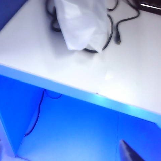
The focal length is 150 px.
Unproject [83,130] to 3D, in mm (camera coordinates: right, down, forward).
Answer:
(19, 294, 907)

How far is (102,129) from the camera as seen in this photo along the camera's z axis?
94.0cm

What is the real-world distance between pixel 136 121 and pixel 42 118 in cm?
61.4

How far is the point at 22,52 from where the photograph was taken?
0.728 ft

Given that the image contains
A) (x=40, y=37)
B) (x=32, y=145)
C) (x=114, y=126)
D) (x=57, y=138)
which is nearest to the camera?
(x=40, y=37)

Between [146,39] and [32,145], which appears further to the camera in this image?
[32,145]

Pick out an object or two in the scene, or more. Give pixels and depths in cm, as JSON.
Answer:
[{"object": "white bag", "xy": [82, 23], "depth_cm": 24.0}]

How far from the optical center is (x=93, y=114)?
98.4 centimetres

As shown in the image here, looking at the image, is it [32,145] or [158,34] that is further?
[32,145]

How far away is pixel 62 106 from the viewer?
0.956 meters

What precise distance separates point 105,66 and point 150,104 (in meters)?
0.087

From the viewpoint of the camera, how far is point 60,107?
948 millimetres

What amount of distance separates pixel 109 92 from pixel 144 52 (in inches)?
5.30

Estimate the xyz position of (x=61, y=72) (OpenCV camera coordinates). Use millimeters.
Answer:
(-27, -11, 219)

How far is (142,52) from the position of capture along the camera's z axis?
0.298 meters

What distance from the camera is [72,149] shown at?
83.0 centimetres

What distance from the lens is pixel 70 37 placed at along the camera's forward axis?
8.44 inches

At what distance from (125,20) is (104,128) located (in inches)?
29.10
